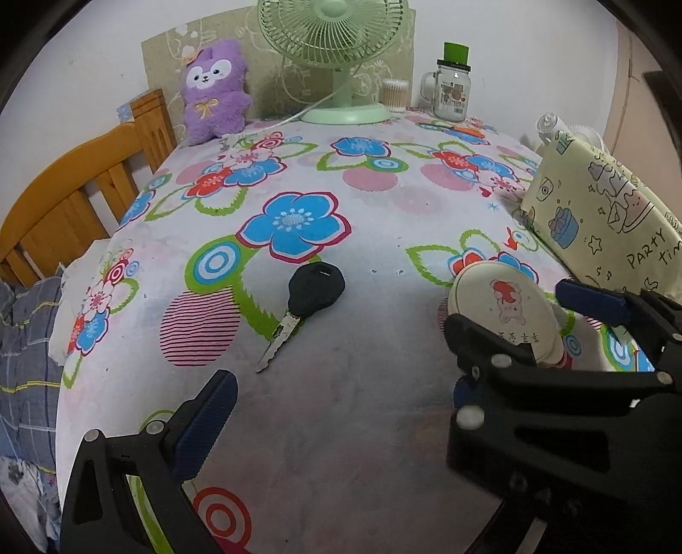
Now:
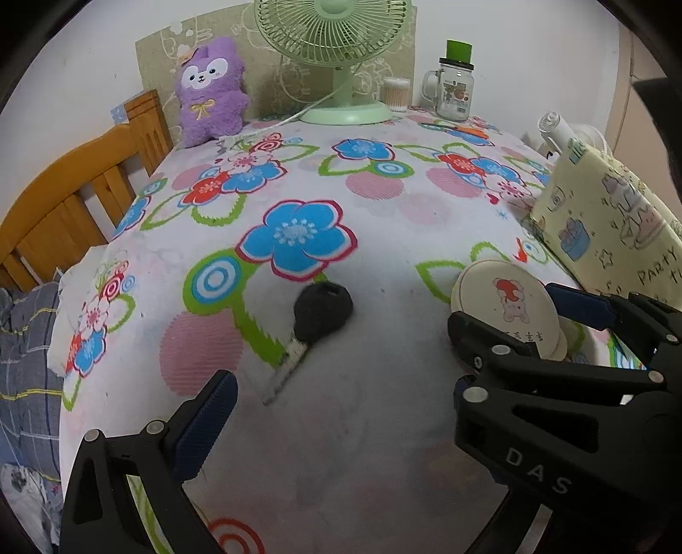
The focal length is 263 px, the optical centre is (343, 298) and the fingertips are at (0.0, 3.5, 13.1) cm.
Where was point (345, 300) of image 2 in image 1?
[338, 279]
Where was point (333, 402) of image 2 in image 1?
[324, 371]
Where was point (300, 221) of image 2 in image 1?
[297, 211]
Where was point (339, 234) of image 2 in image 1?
[334, 221]
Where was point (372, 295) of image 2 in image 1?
[364, 275]
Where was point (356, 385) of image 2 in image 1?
[348, 356]
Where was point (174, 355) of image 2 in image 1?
[175, 330]
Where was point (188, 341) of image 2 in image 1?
[188, 317]
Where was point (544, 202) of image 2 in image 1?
[533, 192]
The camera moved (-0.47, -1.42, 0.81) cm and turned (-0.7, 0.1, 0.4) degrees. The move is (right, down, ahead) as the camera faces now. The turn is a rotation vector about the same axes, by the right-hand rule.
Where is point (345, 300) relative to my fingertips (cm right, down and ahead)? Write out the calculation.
In image 1: (338, 279)
Lens distortion: small
Without the rotation = (338, 279) rotated by (0.7, -0.1, -0.4) degrees = (337, 276)
Disparity in y = 276 − 300 = -24 px
Pixels from centre = 276 − 298 = -22 px
Depth = (focal length × move down − pixels from centre × move ahead) ÷ disparity = (263 × (-1.42) − (-22) × 0.81) ÷ (-24) = (-373.46 − (-17.82)) ÷ (-24) = -355.64 ÷ (-24) = 14.8 cm
Right of the camera = (x − centre x) × depth ÷ focal length = (345 − 343) × 14.8 ÷ 263 = 0.1 cm
Down from the camera = (y − centre y) × depth ÷ focal length = (300 − 298) × 14.8 ÷ 263 = 0.1 cm
From the fingertips = (right, down, depth) − fingertips = (0.1, 0.1, 14.8) − (0.0, 3.5, 13.1) = (0.1, -3.4, 1.7) cm
Between the fingers? no
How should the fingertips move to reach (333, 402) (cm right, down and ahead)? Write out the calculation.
In image 1: (324, 371)
Lens distortion: too large to triangulate
Depth by eye ≈ 11.3 cm
Right of the camera ≈ -0.4 cm
Down from the camera ≈ 4.8 cm
From the fingertips = (right, down, depth) − fingertips = (-0.4, 4.8, 11.3) − (0.0, 3.5, 13.1) = (-0.4, 1.3, -1.8) cm
Between the fingers? yes
